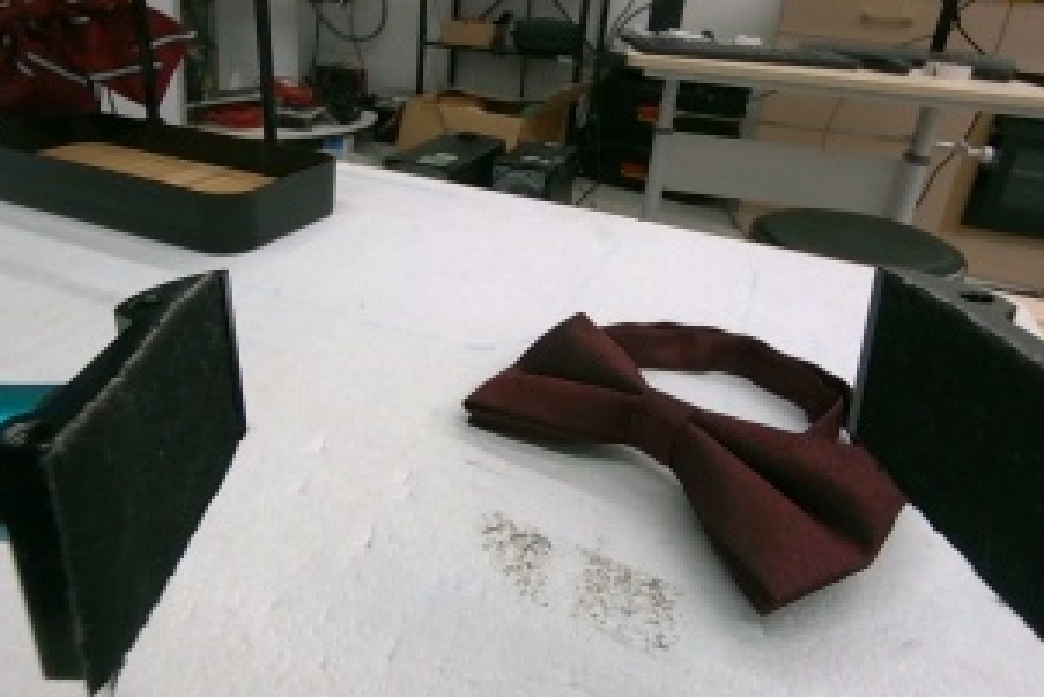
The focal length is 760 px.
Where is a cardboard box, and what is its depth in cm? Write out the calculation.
Position in the image: (449, 112)
Edge pixels: (403, 123), (565, 114)
Apparent size = √((565 - 403)² + (123 - 114)²) = 162 px
Physical size ≈ 60.4 cm
Distance = focal length × physical size / apparent size = 760 × 60.4 / 162 = 283.4 cm
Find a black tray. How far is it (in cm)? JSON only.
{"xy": [178, 216], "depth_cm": 35.1}
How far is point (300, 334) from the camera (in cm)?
28.4
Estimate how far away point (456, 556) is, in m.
0.18
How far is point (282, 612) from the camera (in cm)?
16.4
